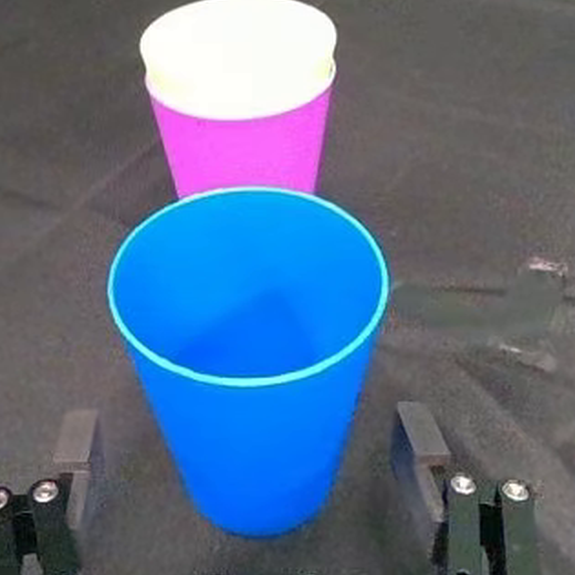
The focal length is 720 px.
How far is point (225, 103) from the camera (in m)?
0.213
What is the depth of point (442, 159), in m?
0.327
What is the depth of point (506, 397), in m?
0.227
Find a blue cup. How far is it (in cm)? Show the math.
Position in the image: (249, 292)
Edge pixels: (209, 194), (331, 483)
Size in the image = √((331 − 209)² + (483 − 194)²) = 314 px
Physical size ≈ 8.3 cm
Distance = focal length × physical size / size in the image = 720 × 8.3 / 314 = 19.0 cm
